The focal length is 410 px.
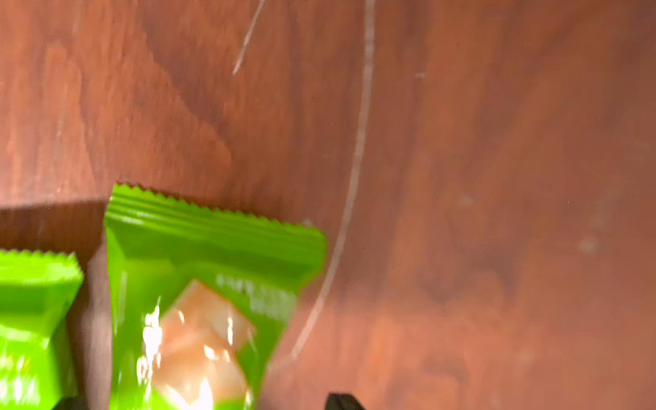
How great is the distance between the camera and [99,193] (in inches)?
3.62

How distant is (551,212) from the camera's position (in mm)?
131

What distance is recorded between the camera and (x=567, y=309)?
143mm

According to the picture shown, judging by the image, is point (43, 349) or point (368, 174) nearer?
point (43, 349)

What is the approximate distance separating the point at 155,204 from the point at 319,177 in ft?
0.138

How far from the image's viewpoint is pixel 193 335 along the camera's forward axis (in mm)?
92

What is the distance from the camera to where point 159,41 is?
0.283 feet

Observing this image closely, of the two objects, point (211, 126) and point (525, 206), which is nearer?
point (211, 126)

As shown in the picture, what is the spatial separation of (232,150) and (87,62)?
3.9cm

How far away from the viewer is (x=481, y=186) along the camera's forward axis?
0.400ft

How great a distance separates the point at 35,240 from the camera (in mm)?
90

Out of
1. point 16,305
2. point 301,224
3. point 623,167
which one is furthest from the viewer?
point 623,167

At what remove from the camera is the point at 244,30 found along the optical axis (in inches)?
3.60

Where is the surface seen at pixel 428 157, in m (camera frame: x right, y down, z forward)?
(0.023, -0.012, 0.115)

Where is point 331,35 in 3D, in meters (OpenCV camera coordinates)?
(0.000, -0.037, 0.098)

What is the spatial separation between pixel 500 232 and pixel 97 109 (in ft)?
0.360

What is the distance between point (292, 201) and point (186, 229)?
0.028 meters

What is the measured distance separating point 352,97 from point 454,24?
0.090 feet

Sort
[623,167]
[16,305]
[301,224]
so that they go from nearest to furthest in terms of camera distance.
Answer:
[16,305] → [301,224] → [623,167]

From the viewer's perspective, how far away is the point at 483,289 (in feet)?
0.437

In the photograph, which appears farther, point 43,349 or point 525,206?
point 525,206

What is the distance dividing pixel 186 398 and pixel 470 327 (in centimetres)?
8.4

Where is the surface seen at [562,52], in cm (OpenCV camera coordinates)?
(5.3, -3.4, 11.6)
